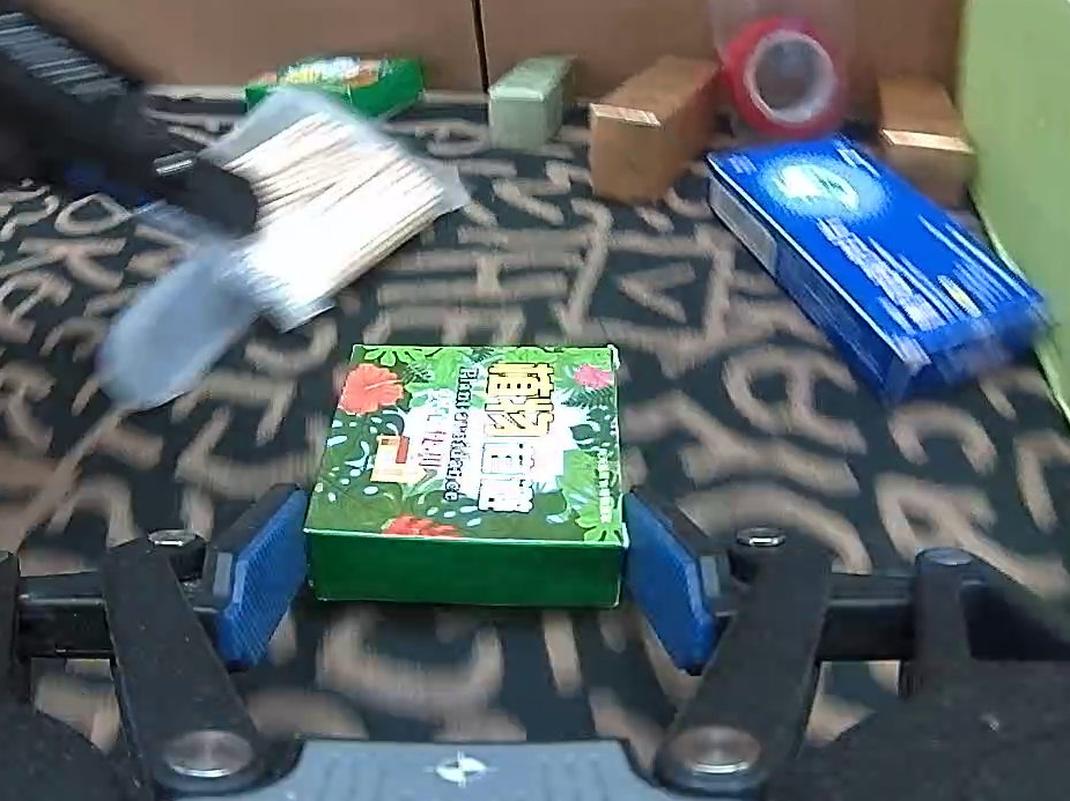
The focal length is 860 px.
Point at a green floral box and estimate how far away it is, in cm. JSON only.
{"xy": [472, 472], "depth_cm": 13.9}
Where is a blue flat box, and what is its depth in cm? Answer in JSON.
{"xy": [864, 251], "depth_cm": 21.9}
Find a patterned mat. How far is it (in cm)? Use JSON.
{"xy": [587, 679], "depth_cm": 14.4}
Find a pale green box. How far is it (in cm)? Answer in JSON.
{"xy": [528, 96], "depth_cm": 32.4}
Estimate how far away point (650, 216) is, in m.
0.278
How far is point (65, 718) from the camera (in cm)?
14.0
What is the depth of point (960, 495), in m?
0.165
